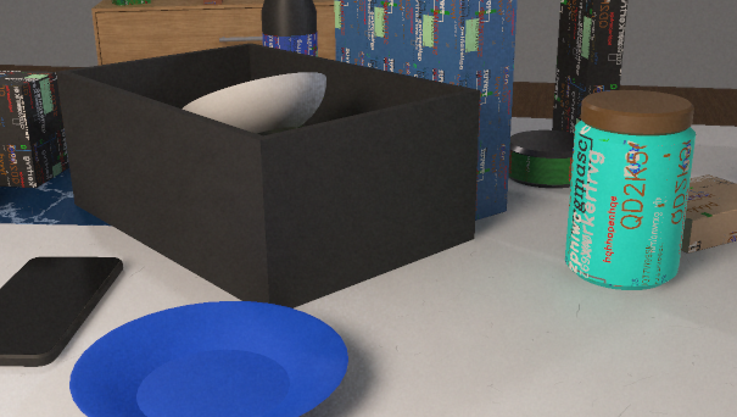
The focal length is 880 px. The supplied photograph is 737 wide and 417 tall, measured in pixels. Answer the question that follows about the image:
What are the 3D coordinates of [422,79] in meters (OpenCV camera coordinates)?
(0.042, -0.101, 0.695)

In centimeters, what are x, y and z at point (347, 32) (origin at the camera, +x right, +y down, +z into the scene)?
(-1.9, -15.8, 79.1)

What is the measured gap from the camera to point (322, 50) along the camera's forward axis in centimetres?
241.9

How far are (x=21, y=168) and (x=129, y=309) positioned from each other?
30.7 centimetres

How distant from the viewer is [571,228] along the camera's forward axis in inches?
24.49

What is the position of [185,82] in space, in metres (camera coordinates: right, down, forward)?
(-0.171, -0.118, 0.822)

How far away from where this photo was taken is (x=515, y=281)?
62.6 cm

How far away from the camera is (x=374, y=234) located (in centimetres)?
62.2

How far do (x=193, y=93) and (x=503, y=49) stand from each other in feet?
0.993

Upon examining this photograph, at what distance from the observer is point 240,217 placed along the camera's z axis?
57.3 cm

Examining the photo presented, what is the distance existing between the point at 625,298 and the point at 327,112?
12.70 inches

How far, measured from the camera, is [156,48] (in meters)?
2.363

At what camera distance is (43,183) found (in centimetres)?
84.0

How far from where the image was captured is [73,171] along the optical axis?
2.523ft

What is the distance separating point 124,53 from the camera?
235.7 centimetres

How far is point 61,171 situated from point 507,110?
44.9 cm
